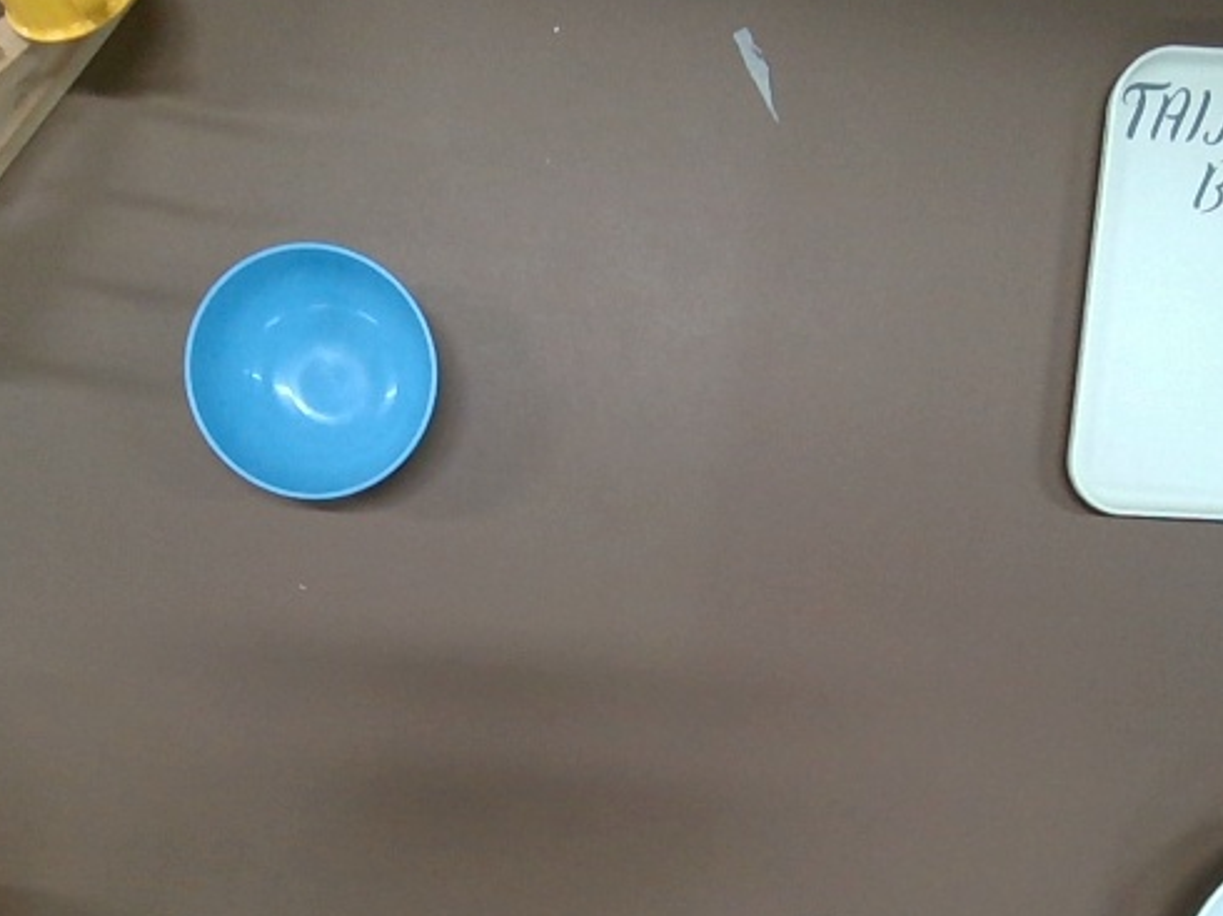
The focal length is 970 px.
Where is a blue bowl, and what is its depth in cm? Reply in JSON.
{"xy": [308, 353], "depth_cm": 54.8}
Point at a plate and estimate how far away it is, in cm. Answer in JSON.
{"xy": [1219, 410], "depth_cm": 56.8}
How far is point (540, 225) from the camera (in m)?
0.55
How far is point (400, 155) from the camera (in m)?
0.55
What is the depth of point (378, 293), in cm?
52.2
